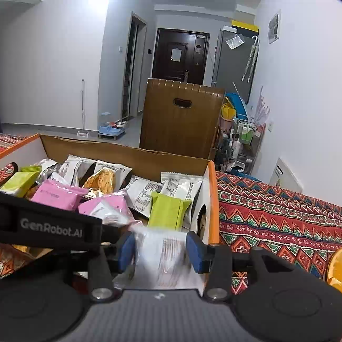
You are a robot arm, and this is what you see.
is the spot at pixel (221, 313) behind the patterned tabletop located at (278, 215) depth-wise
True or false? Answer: False
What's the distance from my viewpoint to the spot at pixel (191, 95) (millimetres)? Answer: The camera is 924 mm from the spot at pixel (191, 95).
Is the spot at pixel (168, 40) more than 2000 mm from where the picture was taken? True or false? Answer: True
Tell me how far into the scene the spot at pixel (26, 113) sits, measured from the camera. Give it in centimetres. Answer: The spot at pixel (26, 113) sits about 265.9 cm away.
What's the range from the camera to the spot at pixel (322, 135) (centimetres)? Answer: Around 69.4 cm.
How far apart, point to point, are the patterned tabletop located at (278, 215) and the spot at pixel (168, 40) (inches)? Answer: They're about 181.7 in apart.
